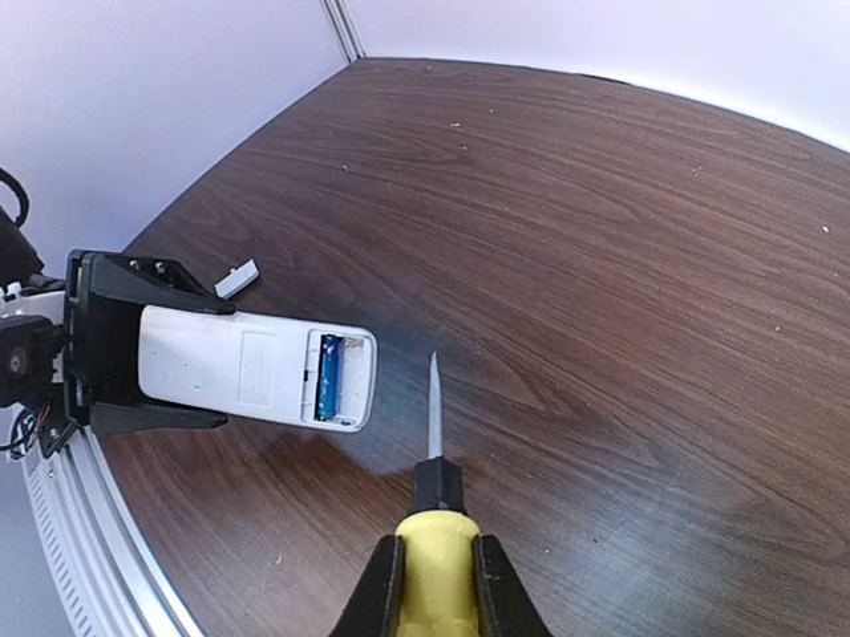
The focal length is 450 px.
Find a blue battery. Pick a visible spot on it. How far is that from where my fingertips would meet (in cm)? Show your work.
Where the fingertips would meet: at (438, 557), depth ≈ 9.2 cm
Blue battery: at (332, 344), depth ≈ 22.0 cm
Forward = object depth - fingertip depth = 22.0 - 9.2 = 12.8 cm
Right of the fingertips ≈ -5.1 cm
Down from the fingertips ≈ -4.0 cm
Total distance = sqrt(forward^2 + right^2 + down^2) = sqrt(12.8^2 + (-5.1)^2 + (-4.0)^2) = 14.3 cm
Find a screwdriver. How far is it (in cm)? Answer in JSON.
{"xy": [438, 596], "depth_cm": 7.1}
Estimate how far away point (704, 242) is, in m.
0.316
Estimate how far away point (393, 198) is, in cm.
44.2
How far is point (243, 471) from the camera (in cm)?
30.0
